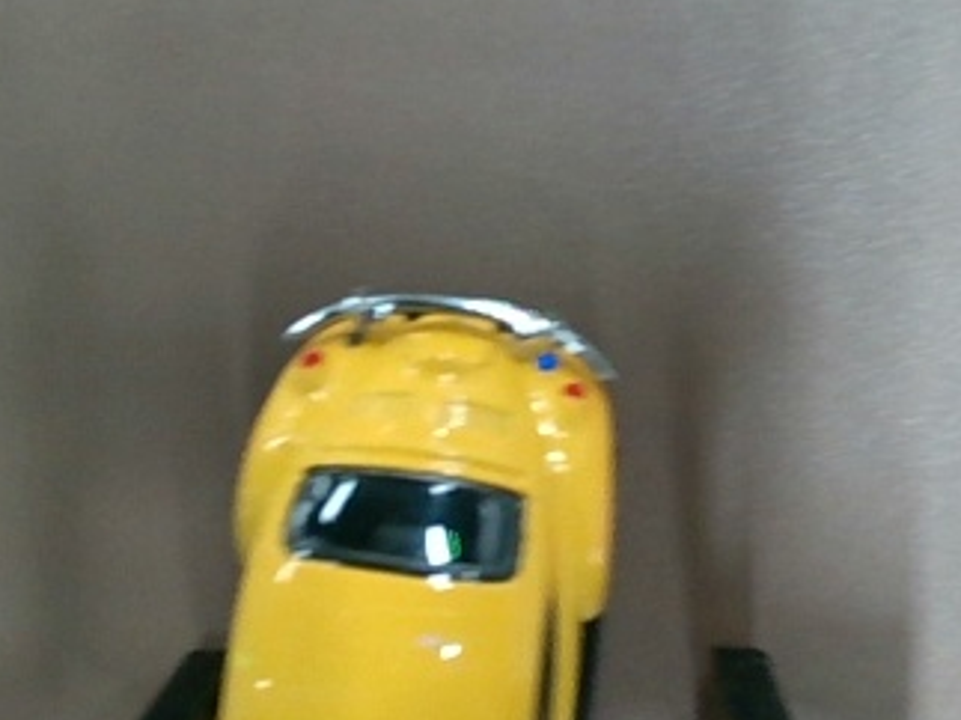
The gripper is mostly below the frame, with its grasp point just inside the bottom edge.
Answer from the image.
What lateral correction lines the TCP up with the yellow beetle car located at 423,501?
Left: 0.1 inches.
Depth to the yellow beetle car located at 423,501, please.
~4.8 inches.
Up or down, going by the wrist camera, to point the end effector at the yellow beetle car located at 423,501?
Up.
